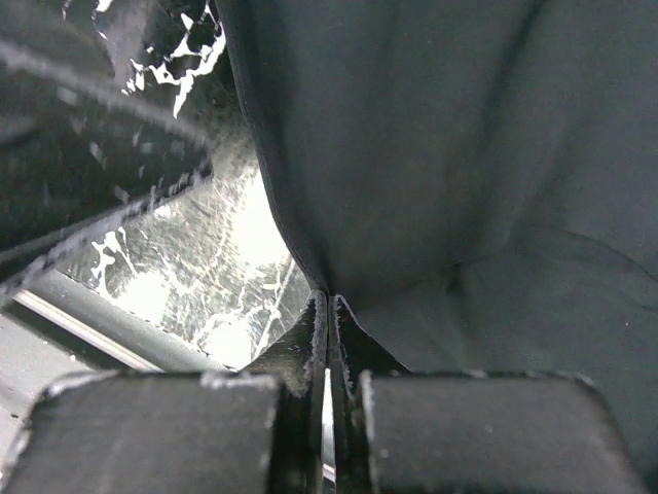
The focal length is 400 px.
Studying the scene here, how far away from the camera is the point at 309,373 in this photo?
7.9cm

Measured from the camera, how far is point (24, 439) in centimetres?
3.2

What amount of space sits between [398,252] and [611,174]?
0.067 metres

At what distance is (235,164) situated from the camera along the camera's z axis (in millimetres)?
148

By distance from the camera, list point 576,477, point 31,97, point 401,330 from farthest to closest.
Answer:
point 401,330, point 31,97, point 576,477

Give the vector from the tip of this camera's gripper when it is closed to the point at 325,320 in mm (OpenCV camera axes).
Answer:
(0, 0, -34)

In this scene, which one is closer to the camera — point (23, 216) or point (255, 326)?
point (23, 216)

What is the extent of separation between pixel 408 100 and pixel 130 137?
8.3cm

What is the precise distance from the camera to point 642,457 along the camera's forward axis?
5.29 inches

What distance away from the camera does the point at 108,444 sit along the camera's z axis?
0.103 feet

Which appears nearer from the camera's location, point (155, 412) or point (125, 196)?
point (155, 412)

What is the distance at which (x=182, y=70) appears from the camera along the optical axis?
5.65 inches

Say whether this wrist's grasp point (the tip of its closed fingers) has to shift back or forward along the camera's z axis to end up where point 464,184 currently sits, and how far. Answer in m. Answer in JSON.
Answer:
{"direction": "back", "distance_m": 0.022}

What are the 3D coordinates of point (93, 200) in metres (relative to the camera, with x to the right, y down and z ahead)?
(-0.045, -0.010, 0.075)

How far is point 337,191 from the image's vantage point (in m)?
0.140

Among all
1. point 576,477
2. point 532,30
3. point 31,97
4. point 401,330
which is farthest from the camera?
point 401,330

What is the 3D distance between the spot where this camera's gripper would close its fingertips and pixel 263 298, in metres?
0.029

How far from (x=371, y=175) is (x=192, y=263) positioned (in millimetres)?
84

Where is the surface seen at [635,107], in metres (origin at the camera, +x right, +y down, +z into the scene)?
(0.082, -0.039, 0.108)

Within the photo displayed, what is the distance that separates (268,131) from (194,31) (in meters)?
0.042

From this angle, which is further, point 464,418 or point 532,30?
point 532,30

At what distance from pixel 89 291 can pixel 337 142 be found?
15.6 cm

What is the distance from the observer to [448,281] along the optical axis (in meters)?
0.140

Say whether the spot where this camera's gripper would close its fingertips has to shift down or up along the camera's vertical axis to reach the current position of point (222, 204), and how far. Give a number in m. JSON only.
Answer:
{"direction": "up", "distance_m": 0.037}

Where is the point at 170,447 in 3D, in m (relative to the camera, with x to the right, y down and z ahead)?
(-0.013, 0.015, 0.031)

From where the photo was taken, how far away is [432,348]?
0.482 feet

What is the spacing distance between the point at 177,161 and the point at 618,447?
83 mm
